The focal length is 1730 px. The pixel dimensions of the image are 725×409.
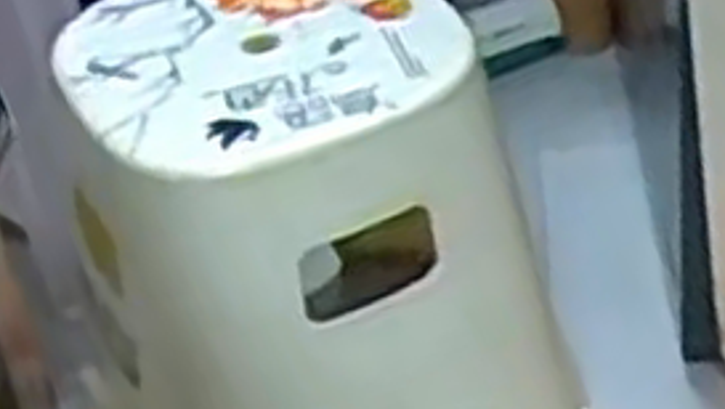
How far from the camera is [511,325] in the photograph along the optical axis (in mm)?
1228

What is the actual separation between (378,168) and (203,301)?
140 millimetres

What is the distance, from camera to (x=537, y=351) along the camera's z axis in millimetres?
1245

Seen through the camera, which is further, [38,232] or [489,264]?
[38,232]

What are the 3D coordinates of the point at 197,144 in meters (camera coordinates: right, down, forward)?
(-0.103, -0.037, 1.091)

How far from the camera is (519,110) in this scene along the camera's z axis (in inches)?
66.26

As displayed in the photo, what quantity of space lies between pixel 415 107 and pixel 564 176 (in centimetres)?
57.5

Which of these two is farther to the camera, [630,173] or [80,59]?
[630,173]

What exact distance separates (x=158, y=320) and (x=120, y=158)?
0.118 metres

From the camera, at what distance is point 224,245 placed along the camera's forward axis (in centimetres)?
109.0

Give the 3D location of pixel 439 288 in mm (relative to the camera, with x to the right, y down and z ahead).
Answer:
(53, 57, 1184)

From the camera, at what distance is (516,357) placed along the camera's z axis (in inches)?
48.74

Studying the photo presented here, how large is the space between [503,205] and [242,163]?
0.200m

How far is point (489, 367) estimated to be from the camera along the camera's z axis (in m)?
1.230

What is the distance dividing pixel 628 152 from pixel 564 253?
0.128 m

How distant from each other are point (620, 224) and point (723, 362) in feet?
1.094

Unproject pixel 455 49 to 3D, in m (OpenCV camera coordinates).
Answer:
(0.060, -0.100, 1.119)

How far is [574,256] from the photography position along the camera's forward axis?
5.411 feet

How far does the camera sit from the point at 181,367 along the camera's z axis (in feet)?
3.765

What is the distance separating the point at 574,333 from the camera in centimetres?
164.9
